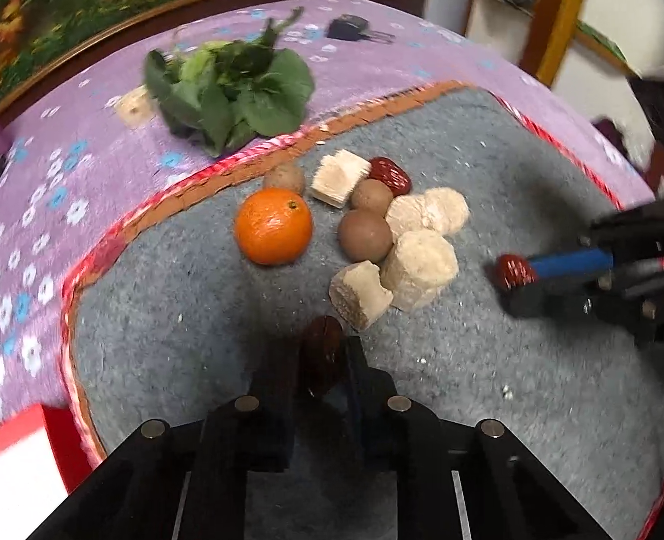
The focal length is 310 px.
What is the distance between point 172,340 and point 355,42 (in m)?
0.385

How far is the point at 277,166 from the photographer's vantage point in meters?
0.149

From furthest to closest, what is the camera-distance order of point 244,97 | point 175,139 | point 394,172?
1. point 175,139
2. point 244,97
3. point 394,172

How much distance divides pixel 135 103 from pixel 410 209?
0.250 m

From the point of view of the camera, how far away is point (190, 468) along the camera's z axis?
63mm

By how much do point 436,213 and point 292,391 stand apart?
0.100 m

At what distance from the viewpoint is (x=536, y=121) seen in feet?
0.786

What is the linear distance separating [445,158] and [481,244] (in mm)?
69

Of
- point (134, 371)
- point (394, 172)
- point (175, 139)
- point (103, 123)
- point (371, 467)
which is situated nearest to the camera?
point (371, 467)

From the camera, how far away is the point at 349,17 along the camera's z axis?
0.986 ft

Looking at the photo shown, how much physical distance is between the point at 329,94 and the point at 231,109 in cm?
9.0

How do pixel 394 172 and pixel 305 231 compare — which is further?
pixel 394 172

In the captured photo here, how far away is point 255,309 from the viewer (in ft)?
0.432

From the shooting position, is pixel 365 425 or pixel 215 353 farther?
pixel 215 353

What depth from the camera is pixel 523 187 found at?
181mm

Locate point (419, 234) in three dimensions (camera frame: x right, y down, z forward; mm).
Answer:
(37, -15, 125)

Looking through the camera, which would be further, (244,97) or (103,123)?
(103,123)

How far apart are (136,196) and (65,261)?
0.222 feet

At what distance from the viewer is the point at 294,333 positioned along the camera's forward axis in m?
0.128

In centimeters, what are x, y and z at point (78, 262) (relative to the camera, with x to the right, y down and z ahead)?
(-16.0, -0.5, 14.6)

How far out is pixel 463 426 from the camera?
7.3 centimetres

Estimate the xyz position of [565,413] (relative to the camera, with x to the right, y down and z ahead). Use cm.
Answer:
(11.8, 7.1, 10.7)

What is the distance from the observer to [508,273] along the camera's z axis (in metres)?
0.129
